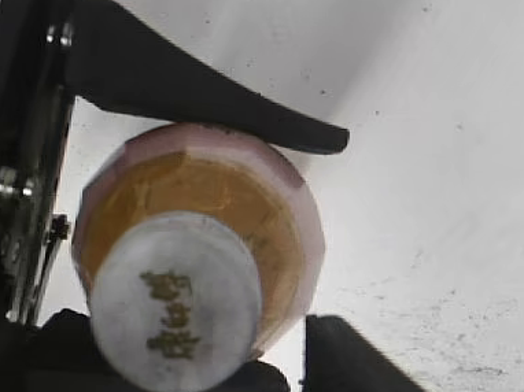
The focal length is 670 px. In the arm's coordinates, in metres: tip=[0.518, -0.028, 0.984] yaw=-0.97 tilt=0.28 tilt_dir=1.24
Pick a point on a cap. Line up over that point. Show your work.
Cap: at (172, 304)
Where the gripper would land: (165, 369)
Offset right in the image ≈ 0.003 m
Offset up in the image ≈ 0.015 m
Image right, in the arm's axes = (cos(yaw), sin(yaw)) = (cos(-0.97), sin(-0.97)) = (0.565, -0.825)
Image up, in the arm's axes = (-sin(yaw), cos(yaw)) = (0.825, 0.565)
Move = offset right * image right + offset up * image up = 0.003 * (0.565, -0.825) + 0.015 * (0.825, 0.565) = (0.014, 0.006) m
Target = tip + move = (0.518, -0.028) + (0.014, 0.006) = (0.532, -0.022) m
Distance to move = sqrt(0.014^2 + 0.006^2) = 0.015 m
Lined up before the move (within 0.02 m)? 0.015 < 0.02, so yes
